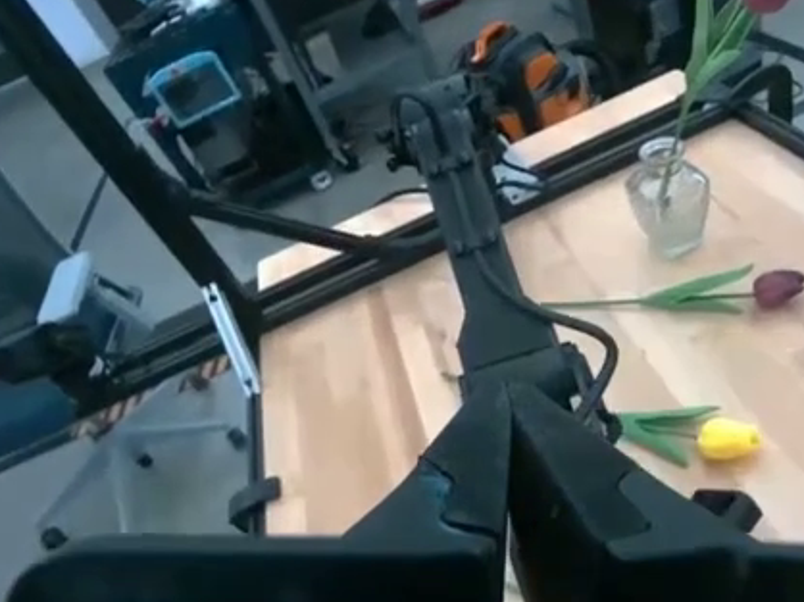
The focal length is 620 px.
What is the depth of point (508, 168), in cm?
88.7
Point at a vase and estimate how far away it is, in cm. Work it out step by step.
Position in the image: (672, 210)
Endpoints: (634, 214), (706, 178)
Size in pixels = √((706 - 634)² + (214 - 178)²) = 80 px
Real size ≈ 8.1 cm
Distance = focal length · real size / size in pixels = 620 · 8.1 / 80 = 62.8 cm
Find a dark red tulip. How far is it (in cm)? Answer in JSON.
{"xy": [779, 285], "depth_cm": 59.2}
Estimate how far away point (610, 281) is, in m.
0.711
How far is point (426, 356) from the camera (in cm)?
72.8
